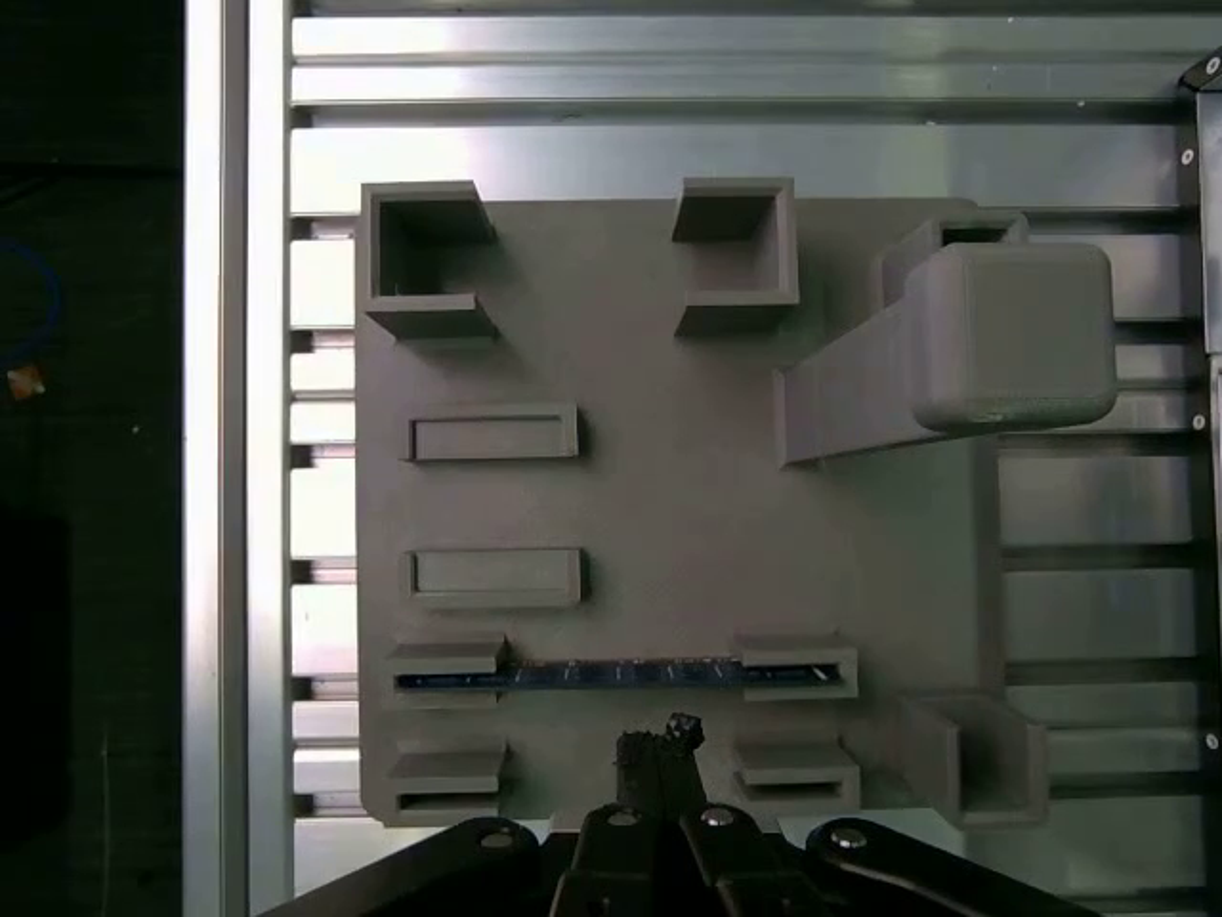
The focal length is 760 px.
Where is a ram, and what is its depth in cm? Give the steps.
Location: (623, 671)
Opposite edges: (394, 679), (840, 671)
Size in the image = sqrt((840 - 394)^2 + (679 - 671)^2) = 446 px
Real size ≈ 13.7 cm
Distance = focal length * real size / size in the image = 760 * 13.7 / 446 = 23.3 cm
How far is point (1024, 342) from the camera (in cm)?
11.7
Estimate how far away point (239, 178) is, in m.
0.265
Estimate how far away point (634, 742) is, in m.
0.159
